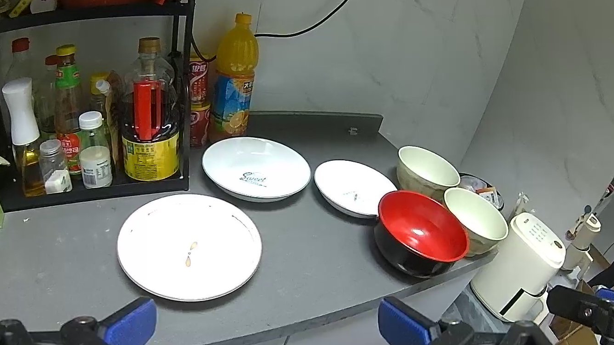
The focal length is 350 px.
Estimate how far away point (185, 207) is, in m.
0.531
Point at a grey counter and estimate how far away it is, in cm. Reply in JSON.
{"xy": [56, 270], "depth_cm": 41.7}
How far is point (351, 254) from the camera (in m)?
0.545
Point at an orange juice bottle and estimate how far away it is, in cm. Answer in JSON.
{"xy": [234, 81], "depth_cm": 62.5}
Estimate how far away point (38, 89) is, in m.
0.452
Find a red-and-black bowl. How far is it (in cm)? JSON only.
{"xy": [422, 233], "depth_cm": 57.3}
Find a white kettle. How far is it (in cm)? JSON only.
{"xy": [519, 266], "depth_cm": 71.0}
